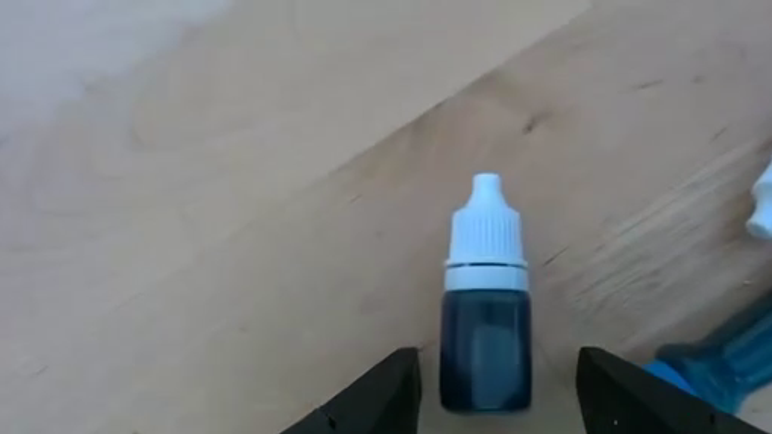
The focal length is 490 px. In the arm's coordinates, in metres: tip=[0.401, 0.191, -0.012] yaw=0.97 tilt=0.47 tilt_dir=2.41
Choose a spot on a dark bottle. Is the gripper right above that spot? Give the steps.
Dark bottle: at (486, 308)
Going straight down, the gripper lands at: (497, 363)
Offset right in the picture ≈ -0.004 m
Offset up in the picture ≈ 0.012 m
Picture right, in the arm's axes = (cos(yaw), sin(yaw)) = (cos(0.97), sin(0.97)) = (0.565, 0.825)
Picture up, in the arm's axes = (-sin(yaw), cos(yaw)) = (-0.825, 0.565)
Move = offset right · picture right + offset up · picture up = -0.004 · (0.565, 0.825) + 0.012 · (-0.825, 0.565) = (-0.012, 0.003) m
Goal = tip + move = (0.401, 0.191) + (-0.012, 0.003) = (0.389, 0.194) m
Distance to move = √((-0.012)² + 0.003²) = 0.012 m
Lined up (within 0.02 m)? 0.012 < 0.02, so yes
